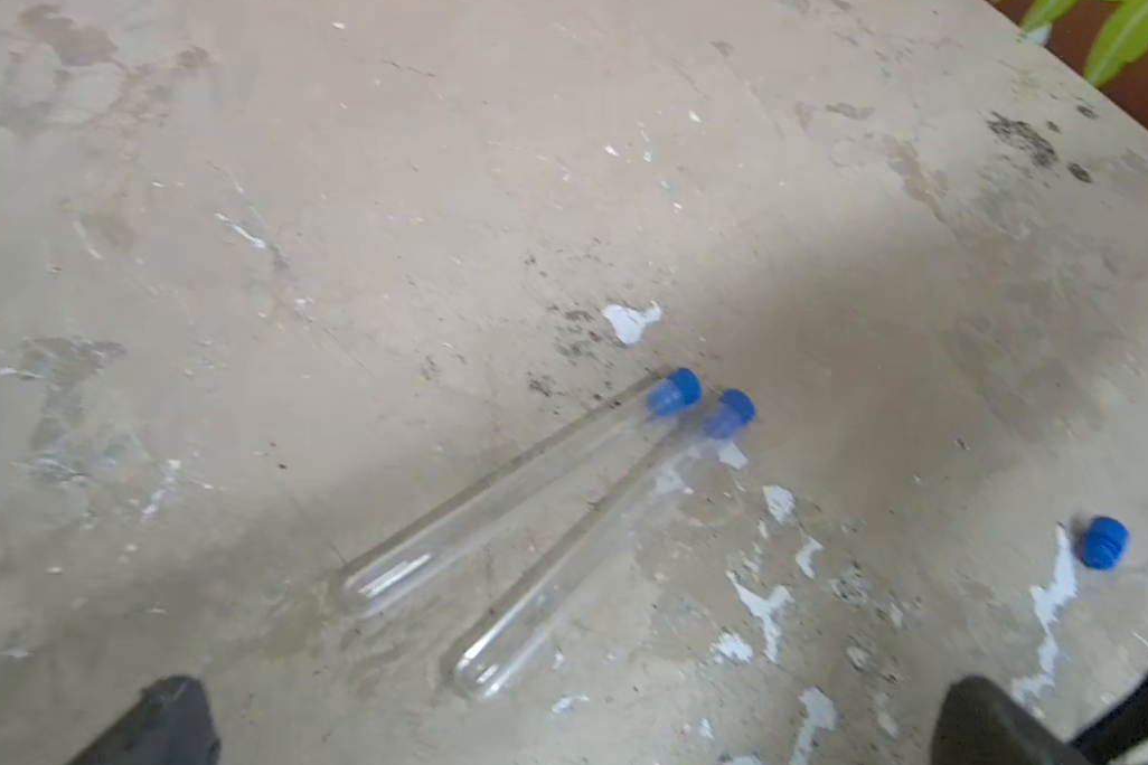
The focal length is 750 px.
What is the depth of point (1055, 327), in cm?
43.5
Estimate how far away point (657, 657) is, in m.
0.264
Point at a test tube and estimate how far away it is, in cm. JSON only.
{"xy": [464, 518], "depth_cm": 27.3}
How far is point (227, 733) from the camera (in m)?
0.217
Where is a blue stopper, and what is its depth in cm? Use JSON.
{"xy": [1107, 537], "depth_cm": 33.5}
